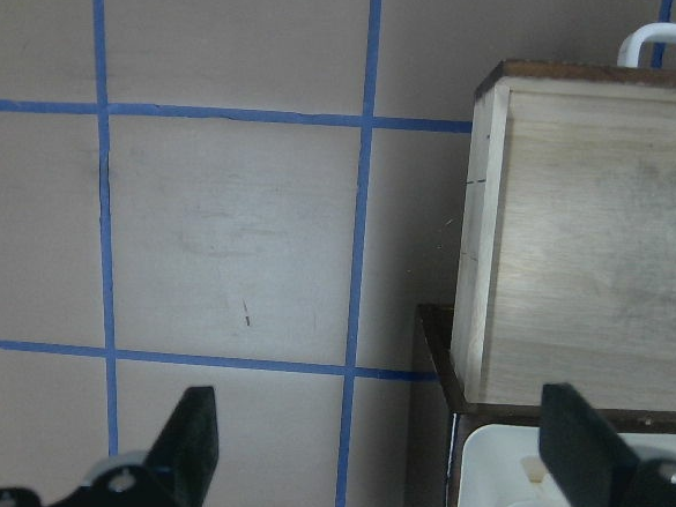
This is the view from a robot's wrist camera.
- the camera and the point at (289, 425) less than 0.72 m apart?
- yes
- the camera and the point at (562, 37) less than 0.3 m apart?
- no
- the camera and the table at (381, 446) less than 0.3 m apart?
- no
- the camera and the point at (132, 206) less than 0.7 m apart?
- yes
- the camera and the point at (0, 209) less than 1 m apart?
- yes
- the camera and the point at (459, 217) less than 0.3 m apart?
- no
